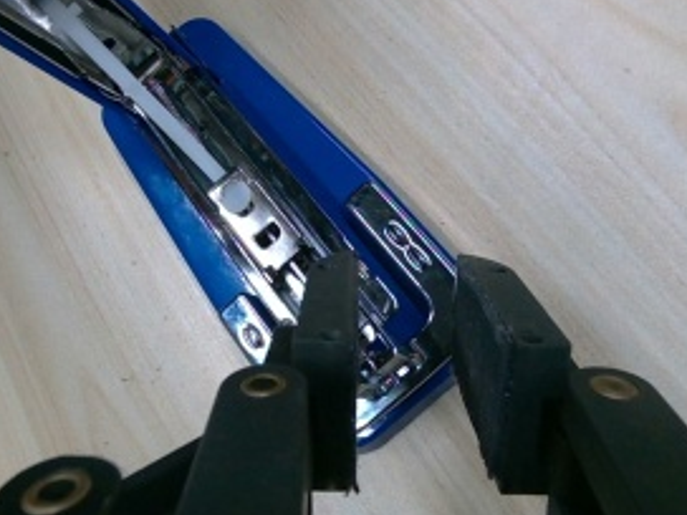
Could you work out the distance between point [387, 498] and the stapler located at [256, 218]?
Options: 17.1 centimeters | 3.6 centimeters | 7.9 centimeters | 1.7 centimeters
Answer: 7.9 centimeters
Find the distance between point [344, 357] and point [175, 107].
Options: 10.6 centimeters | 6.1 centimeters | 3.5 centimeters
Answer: 10.6 centimeters
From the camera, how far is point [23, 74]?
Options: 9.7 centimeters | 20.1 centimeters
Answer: 20.1 centimeters
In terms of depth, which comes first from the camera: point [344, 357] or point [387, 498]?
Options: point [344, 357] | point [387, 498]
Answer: point [344, 357]
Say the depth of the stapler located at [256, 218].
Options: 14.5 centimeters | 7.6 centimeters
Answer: 14.5 centimeters
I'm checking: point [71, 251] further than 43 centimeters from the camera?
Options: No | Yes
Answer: No
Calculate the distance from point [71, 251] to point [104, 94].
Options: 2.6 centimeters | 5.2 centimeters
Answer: 5.2 centimeters
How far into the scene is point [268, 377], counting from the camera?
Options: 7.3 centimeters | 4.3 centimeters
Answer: 7.3 centimeters
